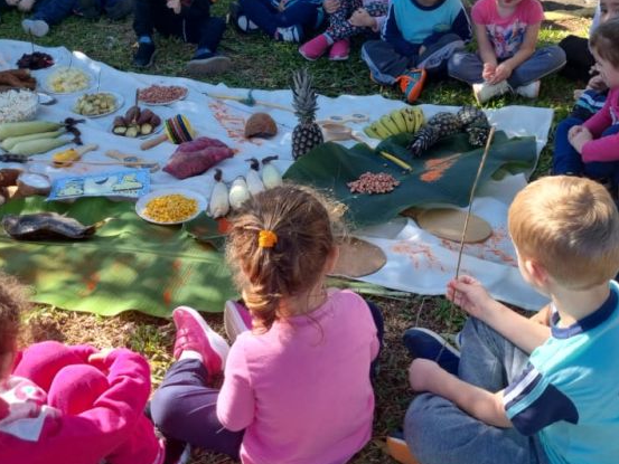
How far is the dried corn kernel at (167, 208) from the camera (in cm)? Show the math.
Opposite edges: (142, 209), (198, 209)
True size ≈ 30.0 cm
Size in the image = 198 - 142 = 56 px
Focal length ≈ 760 px
Distance = focal length · true size / size in the image = 760 · 30.0 / 56 = 407.1 cm
